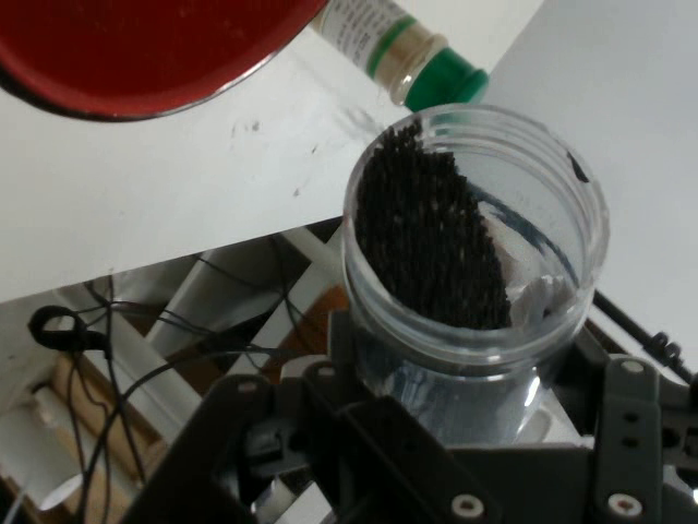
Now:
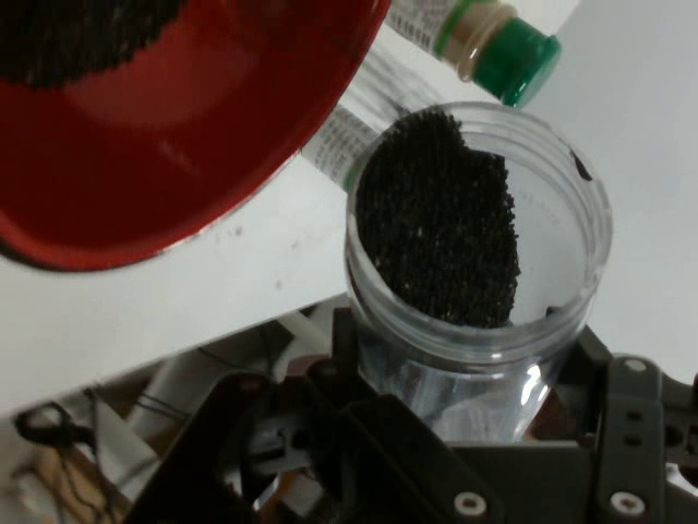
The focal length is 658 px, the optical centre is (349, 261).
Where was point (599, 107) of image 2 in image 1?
[636, 26]
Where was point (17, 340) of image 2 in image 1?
[24, 218]
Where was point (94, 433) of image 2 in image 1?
[107, 340]
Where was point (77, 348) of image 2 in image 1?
[87, 236]
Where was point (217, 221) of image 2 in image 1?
[232, 84]
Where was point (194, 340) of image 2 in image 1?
[207, 243]
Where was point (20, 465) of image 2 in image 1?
[37, 379]
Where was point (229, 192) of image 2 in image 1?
[245, 53]
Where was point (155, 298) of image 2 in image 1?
[167, 191]
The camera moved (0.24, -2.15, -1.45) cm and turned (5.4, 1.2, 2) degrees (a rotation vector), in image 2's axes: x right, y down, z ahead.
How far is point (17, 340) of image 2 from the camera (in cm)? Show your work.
Match in image 1: (24, 218)
Lens distortion: small
With the camera's turn undone = (24, 218) rotated by (-5.4, -1.2, -2) degrees = (7, 292)
Parallax in y = 292 - 340 = -48 px
Pixels from centre = 292 - 261 = 31 px
Depth = (focal length × move down - pixels from centre × move ahead) / parallax = (658 × (-2.15) - 31 × (-1.45)) / (-48) = (-1414.7 - (-44.95)) / (-48) = -1369.75 / (-48) = 28.5 cm
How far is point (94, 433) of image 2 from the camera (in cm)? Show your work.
Match in image 1: (107, 340)
Lens distortion: small
With the camera's turn undone = (107, 340) rotated by (-5.4, -1.2, -2) degrees = (91, 414)
Parallax in y = 414 - 433 = -19 px
Pixels from centre = 414 - 261 = 153 px
Depth = (focal length × move down - pixels from centre × move ahead) / parallax = (658 × (-2.15) - 153 × (-1.45)) / (-19) = (-1414.7 - (-221.85)) / (-19) = -1192.85 / (-19) = 62.8 cm
